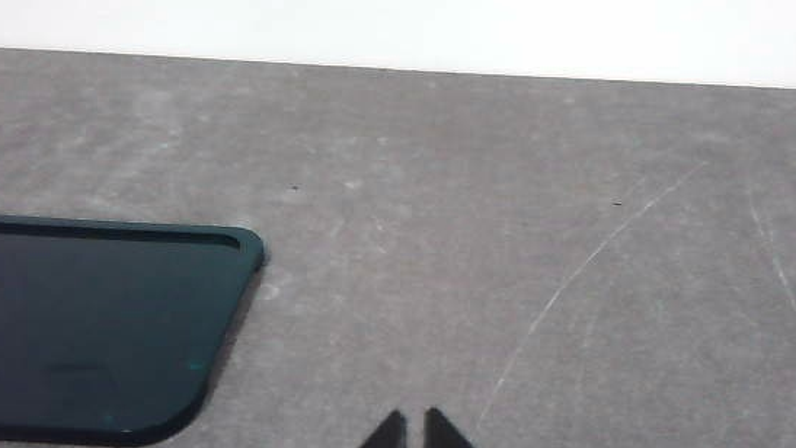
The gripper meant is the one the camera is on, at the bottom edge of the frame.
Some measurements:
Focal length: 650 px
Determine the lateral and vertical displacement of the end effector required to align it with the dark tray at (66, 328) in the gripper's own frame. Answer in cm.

16.6 left and 6.6 down

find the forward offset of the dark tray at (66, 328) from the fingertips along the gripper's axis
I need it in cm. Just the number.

18.1

